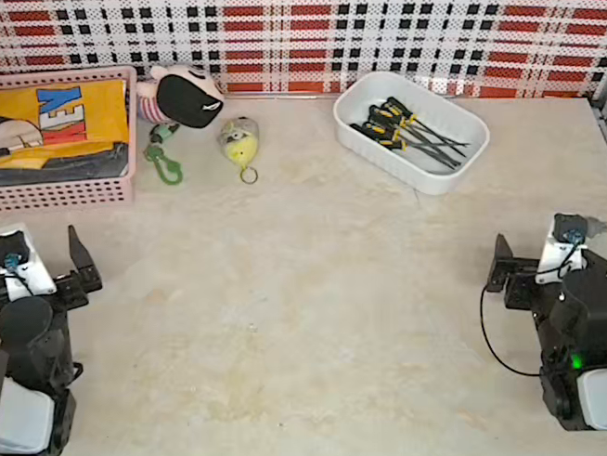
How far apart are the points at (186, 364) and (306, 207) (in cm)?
32.3
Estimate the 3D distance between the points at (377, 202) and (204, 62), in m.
0.410
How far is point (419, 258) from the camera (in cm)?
104.1
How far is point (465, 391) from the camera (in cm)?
90.1
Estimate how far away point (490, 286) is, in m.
0.891
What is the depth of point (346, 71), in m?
1.270
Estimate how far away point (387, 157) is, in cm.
109.2
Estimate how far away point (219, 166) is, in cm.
114.4
